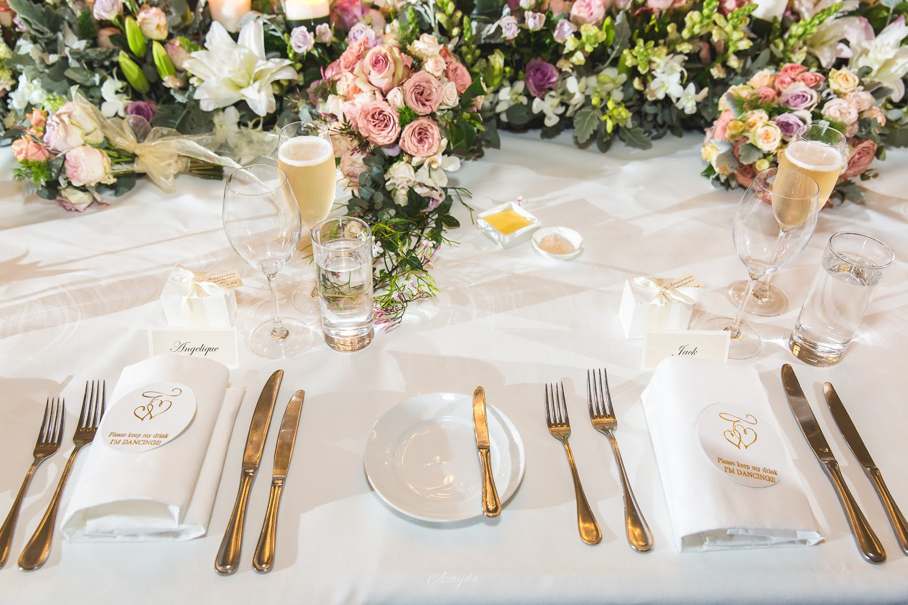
(1) What's the distance between the bouquet of flowers seen at 400,147 and the silver dinner fork seen at 79,441? Reply in plain English.
Solution: roughly 53.8 cm
(2) distance from camera to the white folded napkin seen at 697,473? Reply in plain English.
Solution: The white folded napkin seen at 697,473 sits about 73.7 cm away.
(3) The champagne flute with sparkling wine seen at 824,171: how much farther than the wine glass seen at 266,246? Reply in plain English.
Solution: Estimated 13.9 cm.
(4) What is the depth value of the silver dinner fork seen at 79,441? Reply in plain English.
Solution: 79.9 cm from the camera.
(5) From the camera, how far is the bouquet of flowers seen at 400,147? Reply in plain English.
Solution: I'd say 110.1 cm.
